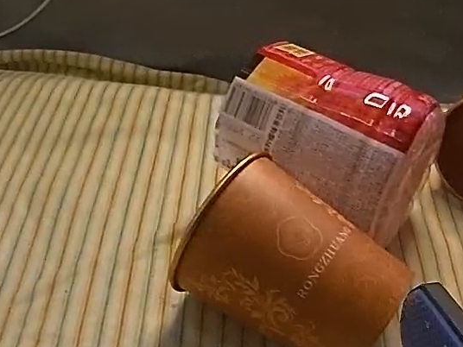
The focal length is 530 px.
viewer distance to the brown paper cup at (266, 252): 18.6 cm
estimated width of the brown paper cup at (266, 252): 5.3 cm
